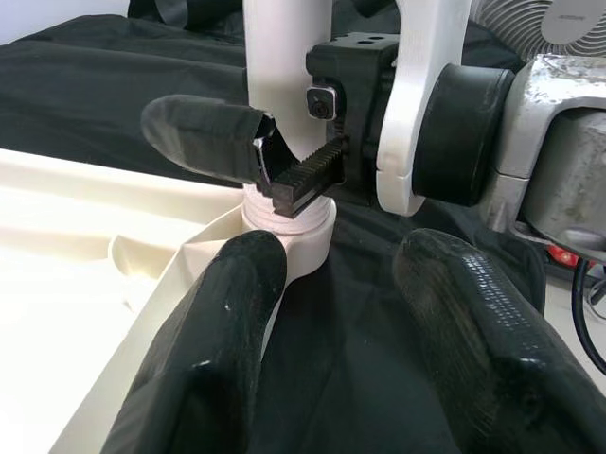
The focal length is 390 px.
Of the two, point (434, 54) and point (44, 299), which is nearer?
point (434, 54)

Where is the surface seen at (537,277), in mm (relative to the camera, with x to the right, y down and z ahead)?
(159, 34, 265)

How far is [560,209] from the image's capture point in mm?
101

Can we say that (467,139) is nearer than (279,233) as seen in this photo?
Yes

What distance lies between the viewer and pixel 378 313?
25.0 cm

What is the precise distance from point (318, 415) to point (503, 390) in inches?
6.40

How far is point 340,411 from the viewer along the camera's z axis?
20.2cm

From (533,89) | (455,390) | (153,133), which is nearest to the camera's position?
(455,390)

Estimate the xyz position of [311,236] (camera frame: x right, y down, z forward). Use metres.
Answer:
(0.004, 0.005, 0.220)

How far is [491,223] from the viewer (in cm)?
12.2

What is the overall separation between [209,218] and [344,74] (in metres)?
0.138

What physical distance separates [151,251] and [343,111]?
149 millimetres

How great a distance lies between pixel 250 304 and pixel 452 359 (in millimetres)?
37

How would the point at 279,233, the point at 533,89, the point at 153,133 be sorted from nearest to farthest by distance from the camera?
the point at 533,89, the point at 153,133, the point at 279,233

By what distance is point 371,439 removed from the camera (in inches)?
7.54

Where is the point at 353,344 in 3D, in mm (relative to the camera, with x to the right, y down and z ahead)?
(29, 70, 234)

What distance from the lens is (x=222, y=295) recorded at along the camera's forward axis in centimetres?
6.7

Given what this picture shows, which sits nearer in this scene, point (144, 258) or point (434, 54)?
point (434, 54)

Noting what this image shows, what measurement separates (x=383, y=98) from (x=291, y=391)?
0.527 feet

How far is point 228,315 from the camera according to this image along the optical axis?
0.210ft

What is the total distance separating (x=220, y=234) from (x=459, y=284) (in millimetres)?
162

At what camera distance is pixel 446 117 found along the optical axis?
0.115 metres

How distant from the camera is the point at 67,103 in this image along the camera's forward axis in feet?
1.262
